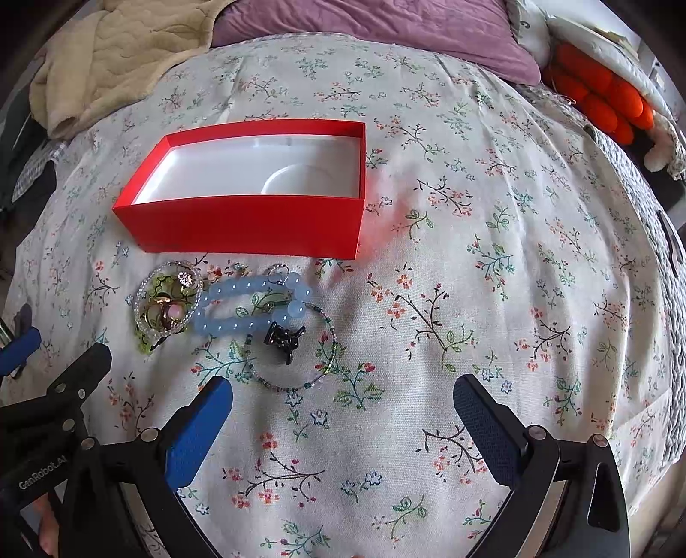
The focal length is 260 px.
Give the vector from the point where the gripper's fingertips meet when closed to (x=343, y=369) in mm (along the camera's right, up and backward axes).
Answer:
(-2, -4, -26)

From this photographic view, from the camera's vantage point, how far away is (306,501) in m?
0.122

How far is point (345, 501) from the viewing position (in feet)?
0.397

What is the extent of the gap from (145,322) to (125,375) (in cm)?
4.5

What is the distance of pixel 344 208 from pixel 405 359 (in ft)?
0.314

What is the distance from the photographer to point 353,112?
24.8cm

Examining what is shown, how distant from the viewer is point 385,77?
271 millimetres

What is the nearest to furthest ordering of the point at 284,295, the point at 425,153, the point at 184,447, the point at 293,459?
the point at 184,447 → the point at 293,459 → the point at 284,295 → the point at 425,153

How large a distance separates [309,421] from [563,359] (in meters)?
0.196

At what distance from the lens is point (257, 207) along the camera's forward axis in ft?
0.449

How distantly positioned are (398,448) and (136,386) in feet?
0.591

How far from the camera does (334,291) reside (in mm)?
173

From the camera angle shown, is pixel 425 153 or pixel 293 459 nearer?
pixel 293 459

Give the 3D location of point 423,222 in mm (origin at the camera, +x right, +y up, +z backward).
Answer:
(62, 61, -194)

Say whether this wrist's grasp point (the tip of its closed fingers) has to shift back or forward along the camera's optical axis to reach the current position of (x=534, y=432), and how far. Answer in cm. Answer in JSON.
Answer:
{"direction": "back", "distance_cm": 7.0}

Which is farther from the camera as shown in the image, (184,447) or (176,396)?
(176,396)

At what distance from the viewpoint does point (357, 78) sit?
270 mm

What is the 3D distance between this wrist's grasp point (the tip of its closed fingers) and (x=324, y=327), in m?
0.044

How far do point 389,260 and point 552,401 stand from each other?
0.167 meters

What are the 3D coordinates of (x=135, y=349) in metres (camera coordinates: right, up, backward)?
(-0.155, -0.035, -0.149)

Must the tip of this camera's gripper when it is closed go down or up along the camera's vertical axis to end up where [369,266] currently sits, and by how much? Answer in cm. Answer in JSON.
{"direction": "up", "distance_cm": 6.1}

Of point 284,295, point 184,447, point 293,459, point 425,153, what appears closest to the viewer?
point 184,447

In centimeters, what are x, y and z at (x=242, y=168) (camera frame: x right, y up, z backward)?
(-7.6, 10.0, -16.9)

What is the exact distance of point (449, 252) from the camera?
0.611ft

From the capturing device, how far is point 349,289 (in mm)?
173

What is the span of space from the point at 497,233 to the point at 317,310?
0.168m
